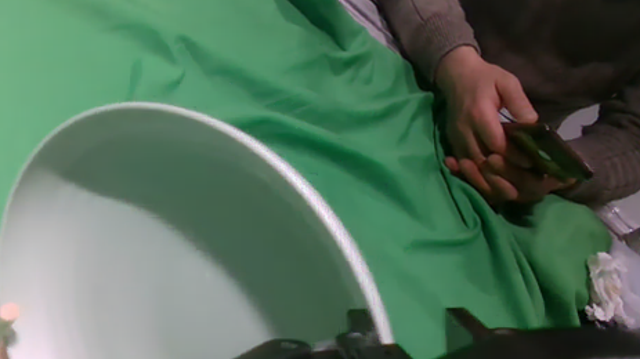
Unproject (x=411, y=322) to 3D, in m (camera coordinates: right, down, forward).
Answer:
(0.082, 0.129, 0.567)

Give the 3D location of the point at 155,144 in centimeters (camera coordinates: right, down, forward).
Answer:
(-5.6, -1.2, 21.0)

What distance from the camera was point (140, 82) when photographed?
51.4 centimetres

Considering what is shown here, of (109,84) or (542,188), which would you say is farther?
(542,188)

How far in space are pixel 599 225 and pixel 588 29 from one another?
1.048 feet

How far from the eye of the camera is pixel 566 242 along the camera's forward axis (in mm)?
731

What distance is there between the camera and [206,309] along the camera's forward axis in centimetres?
22.2

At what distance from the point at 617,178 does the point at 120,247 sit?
2.623 feet

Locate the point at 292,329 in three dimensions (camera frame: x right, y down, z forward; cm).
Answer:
(-0.9, 4.8, 19.8)

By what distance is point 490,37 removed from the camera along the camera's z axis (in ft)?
3.352

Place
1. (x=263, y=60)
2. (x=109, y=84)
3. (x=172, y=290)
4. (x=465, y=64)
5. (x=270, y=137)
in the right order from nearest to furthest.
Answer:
(x=172, y=290)
(x=109, y=84)
(x=270, y=137)
(x=263, y=60)
(x=465, y=64)

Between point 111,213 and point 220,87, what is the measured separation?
347mm

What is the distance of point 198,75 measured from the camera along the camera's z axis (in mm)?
556

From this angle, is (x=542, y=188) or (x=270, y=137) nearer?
(x=270, y=137)

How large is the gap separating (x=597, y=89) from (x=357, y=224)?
593 millimetres

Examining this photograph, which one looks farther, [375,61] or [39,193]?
[375,61]

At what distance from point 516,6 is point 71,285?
0.870 metres

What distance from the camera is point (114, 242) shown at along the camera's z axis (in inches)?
9.29

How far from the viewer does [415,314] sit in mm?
575

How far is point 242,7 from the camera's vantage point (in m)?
0.654

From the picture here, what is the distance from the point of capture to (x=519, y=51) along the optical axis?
3.322ft

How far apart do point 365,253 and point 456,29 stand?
1.100 ft

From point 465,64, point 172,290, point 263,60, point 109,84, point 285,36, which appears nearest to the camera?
point 172,290
